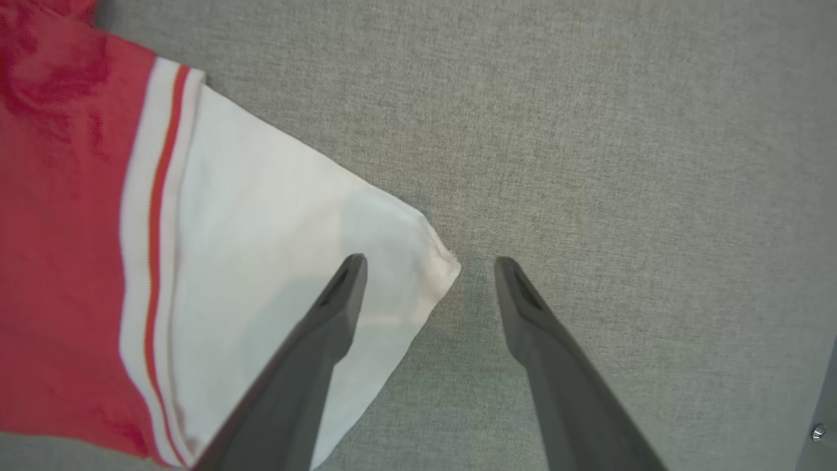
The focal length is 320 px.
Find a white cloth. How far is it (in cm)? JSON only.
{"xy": [280, 211], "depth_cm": 12.8}
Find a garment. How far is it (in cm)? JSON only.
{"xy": [184, 226], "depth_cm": 12.4}
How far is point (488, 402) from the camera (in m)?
0.144
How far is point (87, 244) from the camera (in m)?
0.121
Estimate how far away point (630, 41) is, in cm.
14.0
